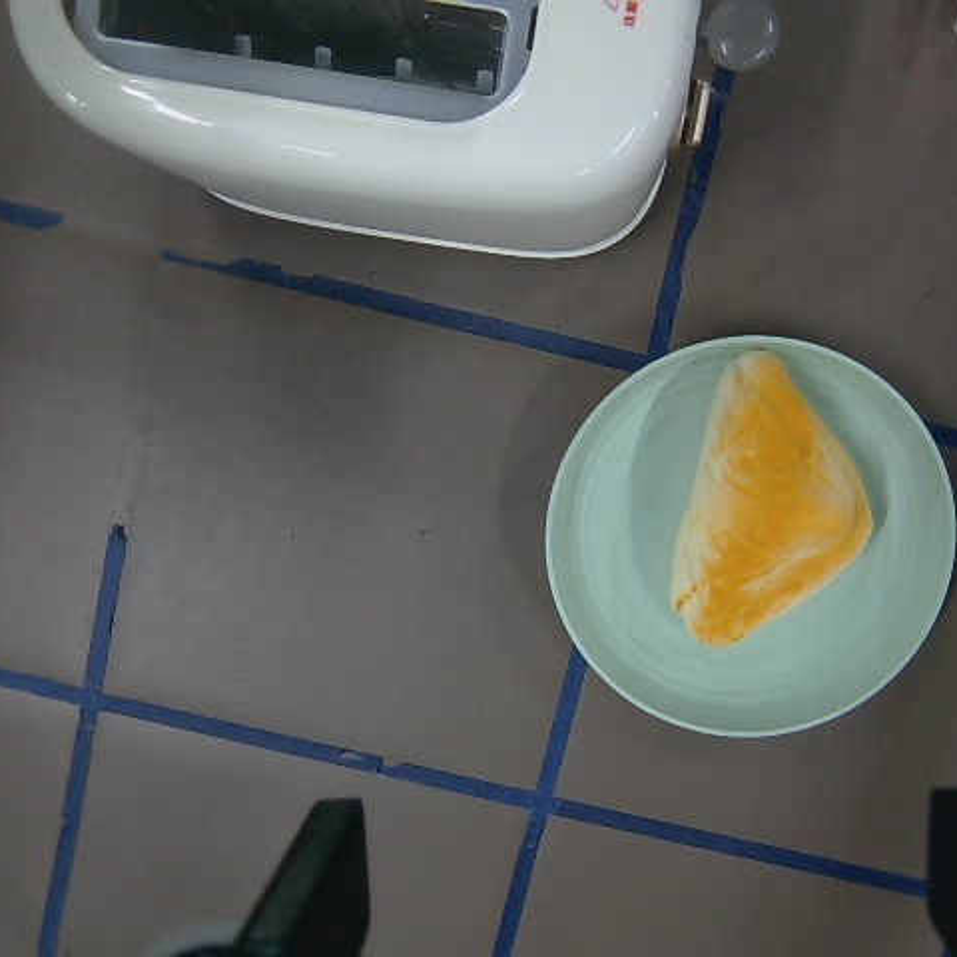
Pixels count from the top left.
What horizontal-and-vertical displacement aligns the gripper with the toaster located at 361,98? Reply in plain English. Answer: Move 0.080 m left and 0.167 m up.
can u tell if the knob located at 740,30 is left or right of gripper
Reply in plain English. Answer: I'm going with right.
